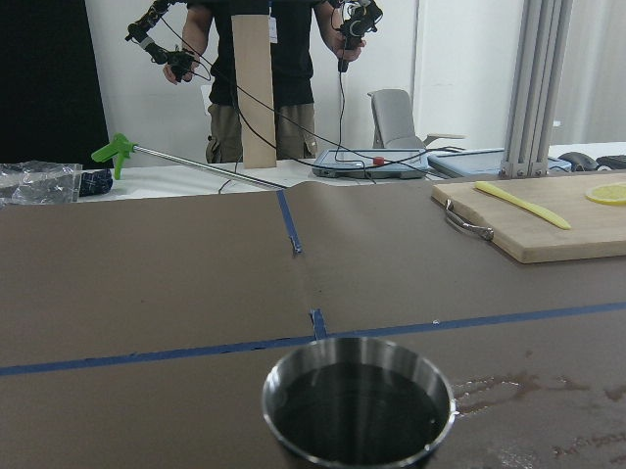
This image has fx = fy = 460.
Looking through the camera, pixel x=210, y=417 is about 10.5 inches away.
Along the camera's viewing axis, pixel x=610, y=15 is 87.8 inches out.
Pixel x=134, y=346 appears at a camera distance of 13.2 inches.
